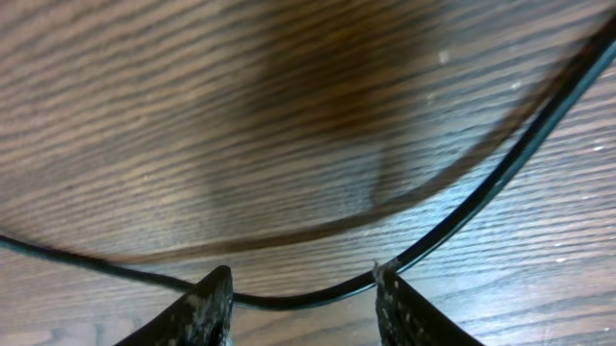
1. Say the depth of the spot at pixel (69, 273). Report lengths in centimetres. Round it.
16
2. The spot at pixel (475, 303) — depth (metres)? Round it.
0.12
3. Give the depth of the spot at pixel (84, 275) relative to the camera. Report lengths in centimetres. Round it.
16
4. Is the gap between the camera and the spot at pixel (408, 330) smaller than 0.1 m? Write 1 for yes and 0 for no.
1
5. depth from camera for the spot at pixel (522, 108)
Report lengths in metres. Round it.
0.08
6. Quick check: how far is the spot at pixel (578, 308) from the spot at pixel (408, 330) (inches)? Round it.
3
